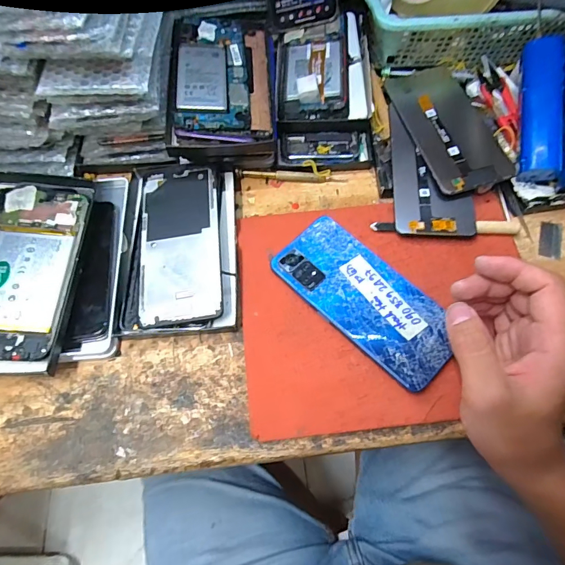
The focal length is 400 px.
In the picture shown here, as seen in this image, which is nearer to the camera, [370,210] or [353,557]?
[370,210]

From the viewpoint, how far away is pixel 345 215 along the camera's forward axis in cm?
38.8

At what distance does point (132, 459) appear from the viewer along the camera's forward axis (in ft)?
0.98

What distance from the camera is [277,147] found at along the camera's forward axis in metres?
0.42

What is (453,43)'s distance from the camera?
0.43 m

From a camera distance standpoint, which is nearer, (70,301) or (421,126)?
(70,301)

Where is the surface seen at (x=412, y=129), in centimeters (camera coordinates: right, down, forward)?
(12.9, -15.3, 39.7)

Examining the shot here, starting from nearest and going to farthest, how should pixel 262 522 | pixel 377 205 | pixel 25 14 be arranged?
pixel 25 14 → pixel 377 205 → pixel 262 522

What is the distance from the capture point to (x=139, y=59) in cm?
32.7

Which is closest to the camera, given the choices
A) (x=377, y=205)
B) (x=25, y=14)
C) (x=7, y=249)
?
(x=25, y=14)

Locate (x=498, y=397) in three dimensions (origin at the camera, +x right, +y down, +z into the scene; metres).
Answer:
(0.126, 0.067, 0.233)

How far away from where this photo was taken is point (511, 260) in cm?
25.8

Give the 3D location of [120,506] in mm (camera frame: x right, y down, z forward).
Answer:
(-382, 527, 938)

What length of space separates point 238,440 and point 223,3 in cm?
46.1

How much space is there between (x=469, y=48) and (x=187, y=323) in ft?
1.37

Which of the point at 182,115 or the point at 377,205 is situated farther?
the point at 377,205

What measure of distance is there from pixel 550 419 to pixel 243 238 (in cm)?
27.0

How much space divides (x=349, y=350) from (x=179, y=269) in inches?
6.42

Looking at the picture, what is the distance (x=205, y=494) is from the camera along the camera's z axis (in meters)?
0.49

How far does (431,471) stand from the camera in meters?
0.46

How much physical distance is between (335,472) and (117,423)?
2.419 feet

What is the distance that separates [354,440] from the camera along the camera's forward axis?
0.992 ft

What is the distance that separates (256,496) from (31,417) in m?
0.29
